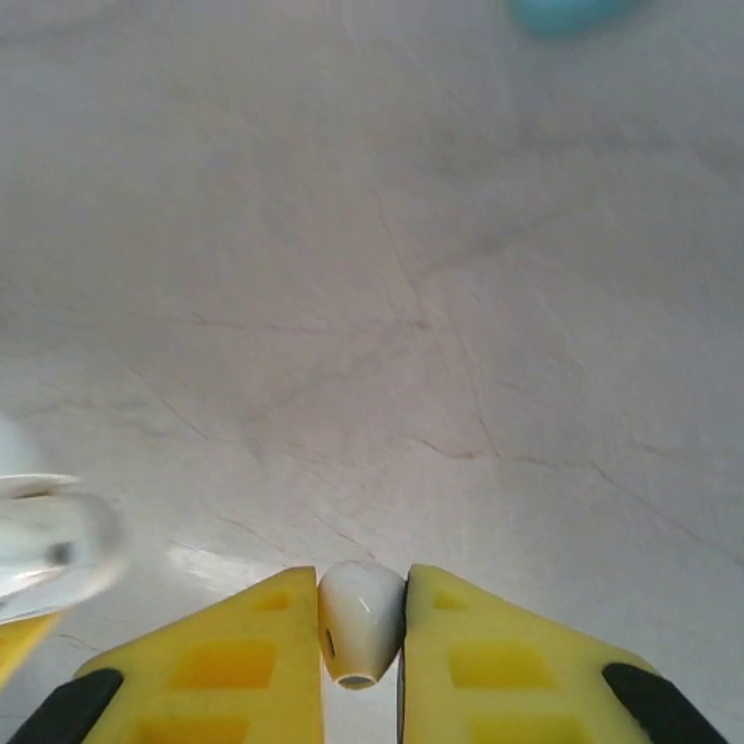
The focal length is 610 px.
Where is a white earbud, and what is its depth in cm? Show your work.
Pixel: (361, 619)
Opposite edges: (361, 561), (361, 687)
Size in pixels = 687 - 561 = 126 px
True size ≈ 1.7 cm
Depth = focal length * true size / size in pixels = 610 * 1.7 / 126 = 8.2 cm
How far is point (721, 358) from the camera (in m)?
0.215
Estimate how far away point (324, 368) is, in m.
0.253
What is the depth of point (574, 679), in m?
0.061
